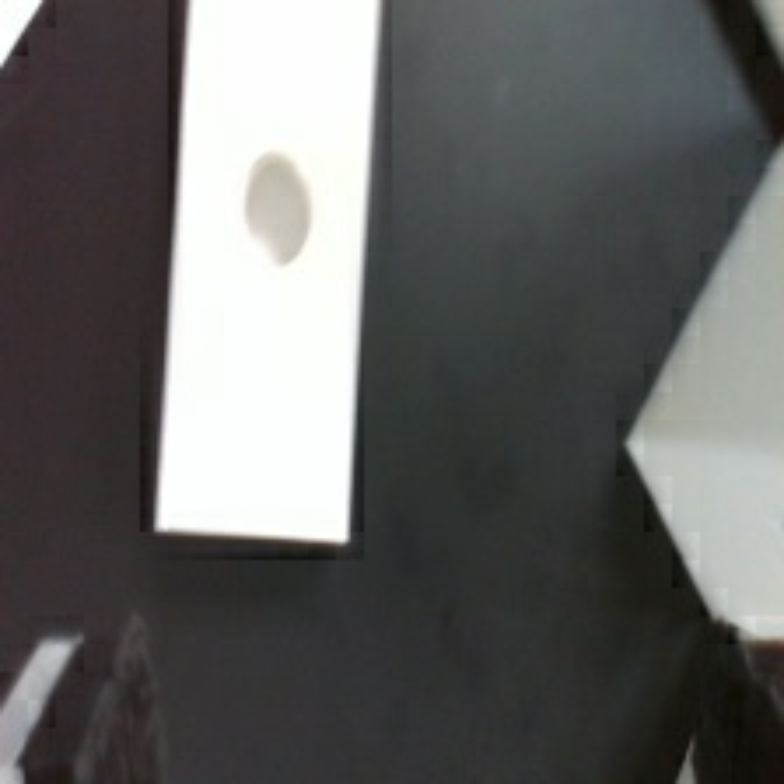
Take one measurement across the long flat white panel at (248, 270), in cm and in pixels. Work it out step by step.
Physical size ≈ 5.8 cm
Opposite edges: (173, 266), (361, 278)
Size in the image = √((361 - 173)² + (278 - 266)²) = 188 px
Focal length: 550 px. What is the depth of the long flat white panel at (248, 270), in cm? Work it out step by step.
Distance from the camera = focal length × physical size / size in the image = 550 × 5.8 / 188 = 17.0 cm
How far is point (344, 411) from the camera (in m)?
0.179
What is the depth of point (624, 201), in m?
0.233
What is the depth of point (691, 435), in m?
0.237
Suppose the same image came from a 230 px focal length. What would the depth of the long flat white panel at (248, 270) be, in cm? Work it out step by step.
Distance from the camera = focal length × physical size / size in the image = 230 × 5.8 / 188 = 7.1 cm
